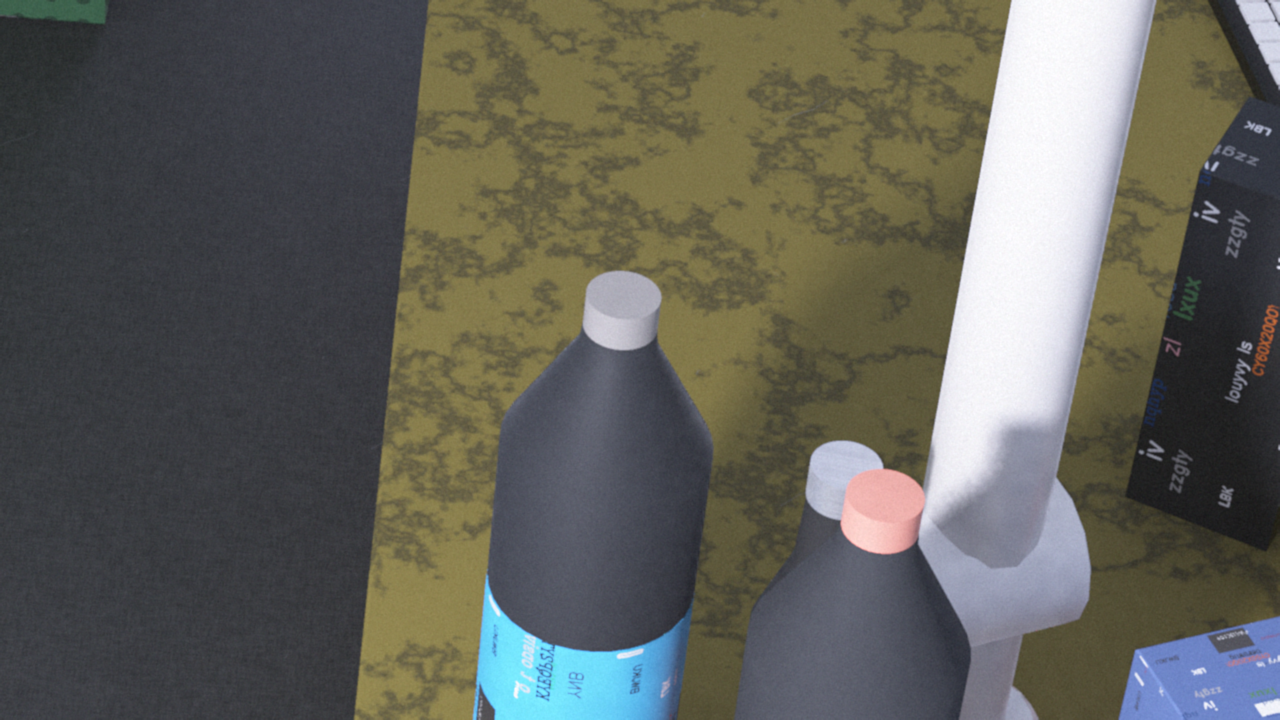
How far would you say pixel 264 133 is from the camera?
318.6 cm

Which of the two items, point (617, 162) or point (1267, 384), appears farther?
point (617, 162)

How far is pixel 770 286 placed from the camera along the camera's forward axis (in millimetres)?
2129

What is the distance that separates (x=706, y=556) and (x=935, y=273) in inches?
10.22

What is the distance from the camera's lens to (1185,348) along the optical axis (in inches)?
77.09

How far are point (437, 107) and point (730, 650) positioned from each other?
0.43m

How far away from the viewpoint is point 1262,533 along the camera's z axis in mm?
2002

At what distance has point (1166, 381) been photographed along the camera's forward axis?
197.5 centimetres

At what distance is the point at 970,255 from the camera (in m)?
1.67

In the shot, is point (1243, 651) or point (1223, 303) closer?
point (1243, 651)

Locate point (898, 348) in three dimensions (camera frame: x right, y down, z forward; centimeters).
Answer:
(13.3, -0.6, 210.1)

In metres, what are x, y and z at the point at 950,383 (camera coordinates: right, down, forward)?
(0.129, 0.010, 1.706)

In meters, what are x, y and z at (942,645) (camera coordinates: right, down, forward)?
(0.117, 0.110, 1.576)

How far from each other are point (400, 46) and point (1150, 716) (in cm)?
175.7

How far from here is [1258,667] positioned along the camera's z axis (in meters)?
1.62

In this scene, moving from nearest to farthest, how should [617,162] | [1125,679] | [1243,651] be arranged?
[1243,651]
[1125,679]
[617,162]

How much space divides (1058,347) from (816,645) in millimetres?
189

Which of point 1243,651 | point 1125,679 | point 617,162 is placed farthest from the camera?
point 617,162

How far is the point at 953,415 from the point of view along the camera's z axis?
1.71 m

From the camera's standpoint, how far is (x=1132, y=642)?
195.1 cm

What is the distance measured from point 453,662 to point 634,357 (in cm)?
31.8

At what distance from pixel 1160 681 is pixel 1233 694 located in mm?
29

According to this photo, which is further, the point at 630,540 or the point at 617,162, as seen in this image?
the point at 617,162
